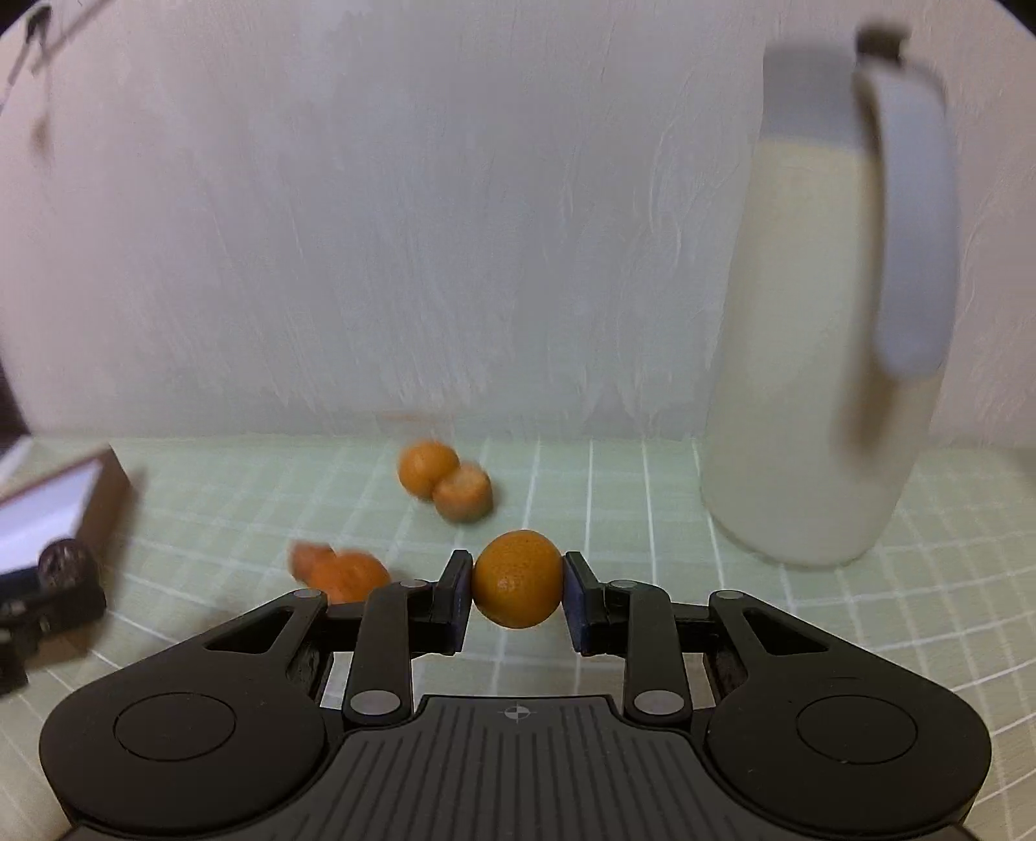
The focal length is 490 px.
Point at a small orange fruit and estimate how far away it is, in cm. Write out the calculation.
Pixel: (426, 462)
Edge pixels: (405, 489), (443, 443)
Apparent size = √((443 − 405)² + (489 − 443)²) = 60 px
Real size ≈ 3.7 cm
Distance from the camera = focal length × real size / apparent size = 490 × 3.7 / 60 = 30.2 cm
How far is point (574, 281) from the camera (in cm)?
30.4
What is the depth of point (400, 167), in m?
0.273
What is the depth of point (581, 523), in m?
0.281
